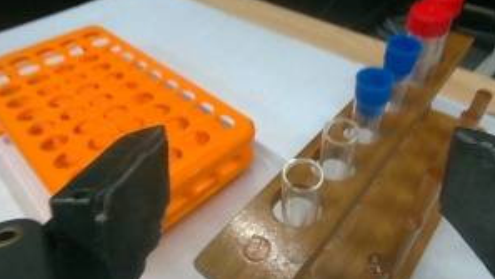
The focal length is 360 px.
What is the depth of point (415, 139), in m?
0.278
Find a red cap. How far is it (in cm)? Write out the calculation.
Position in the image: (427, 15)
Edge pixels: (408, 13), (449, 27)
Apparent size = sqrt((449 - 408)**2 + (27 - 13)**2) = 43 px
Actual size ~ 2.2 cm
Distance = focal length * actual size / apparent size = 360 * 2.2 / 43 = 18.4 cm
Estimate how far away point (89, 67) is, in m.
0.309
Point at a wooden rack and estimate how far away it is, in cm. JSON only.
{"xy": [300, 274], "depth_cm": 13.2}
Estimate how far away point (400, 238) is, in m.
0.162
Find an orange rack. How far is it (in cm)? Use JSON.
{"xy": [77, 91], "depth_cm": 28.4}
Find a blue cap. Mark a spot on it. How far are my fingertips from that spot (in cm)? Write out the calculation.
Where the fingertips would meet: at (297, 155), depth ~ 11.2 cm
Blue cap: at (404, 49), depth ~ 17.5 cm
Ahead = object depth - fingertip depth = 17.5 - 11.2 = 6.3 cm
Right of the fingertips ~ 5.7 cm
Down from the fingertips ~ -4.7 cm
Straight-line distance = sqrt(ahead**2 + right**2 + down**2) = sqrt(6.3**2 + 5.7**2 + (-4.7)**2) = 9.7 cm
